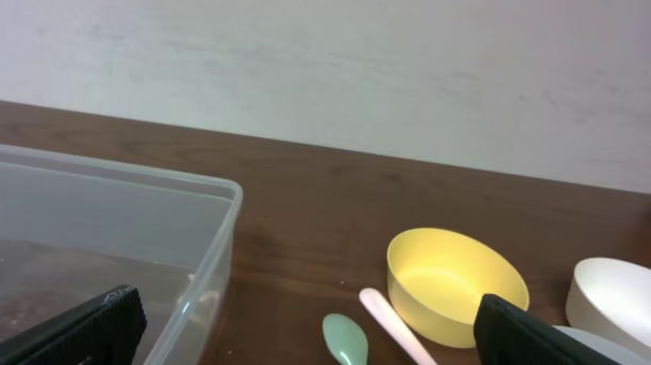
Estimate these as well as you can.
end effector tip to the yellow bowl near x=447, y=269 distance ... 30 cm.
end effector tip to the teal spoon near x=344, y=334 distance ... 21 cm.
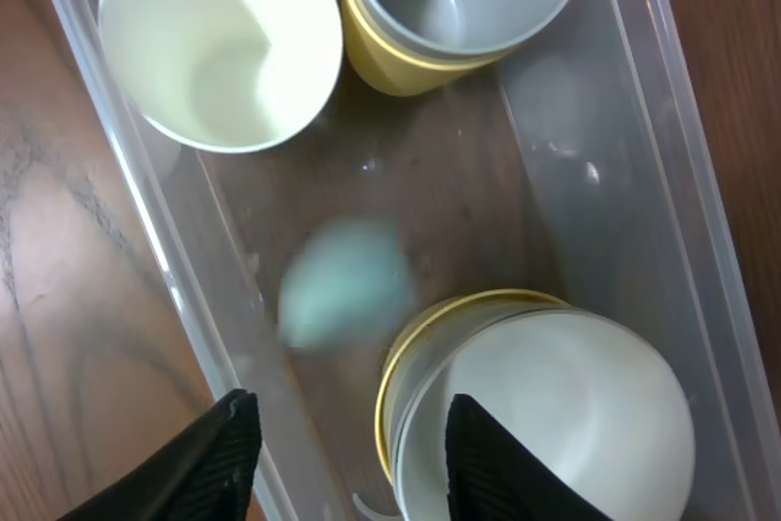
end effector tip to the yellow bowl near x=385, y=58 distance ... 13 cm.
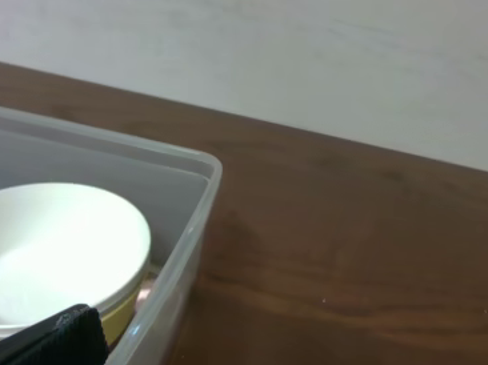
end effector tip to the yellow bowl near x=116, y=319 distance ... 17 cm.
